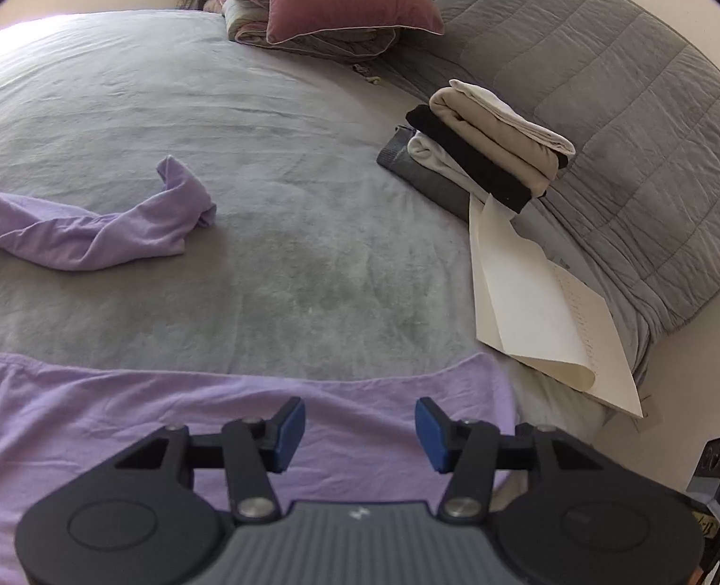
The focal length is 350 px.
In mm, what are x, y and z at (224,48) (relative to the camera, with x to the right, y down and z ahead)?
(-304, -565, 620)

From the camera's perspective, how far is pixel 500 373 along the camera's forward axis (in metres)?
0.273

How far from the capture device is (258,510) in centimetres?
5.6

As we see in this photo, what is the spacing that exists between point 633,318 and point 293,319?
24.59 inches

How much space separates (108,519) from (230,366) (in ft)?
0.467

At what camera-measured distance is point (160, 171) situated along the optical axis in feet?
0.732

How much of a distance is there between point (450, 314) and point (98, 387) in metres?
0.268

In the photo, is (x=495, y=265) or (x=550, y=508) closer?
(x=550, y=508)

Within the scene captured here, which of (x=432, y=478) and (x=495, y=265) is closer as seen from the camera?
(x=432, y=478)

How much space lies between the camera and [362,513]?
57 mm

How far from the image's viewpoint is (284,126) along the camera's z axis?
1.394 feet

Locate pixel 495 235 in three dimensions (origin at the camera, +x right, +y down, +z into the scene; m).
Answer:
(0.165, -0.071, 0.406)

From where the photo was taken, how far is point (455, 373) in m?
0.255

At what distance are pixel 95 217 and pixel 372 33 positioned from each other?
3.199ft

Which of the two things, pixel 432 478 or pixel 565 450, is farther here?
pixel 432 478

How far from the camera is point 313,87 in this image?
1.925 feet

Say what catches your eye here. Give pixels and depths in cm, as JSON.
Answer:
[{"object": "purple garment", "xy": [126, 422], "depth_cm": 13.6}]

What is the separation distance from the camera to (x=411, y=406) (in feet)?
0.709
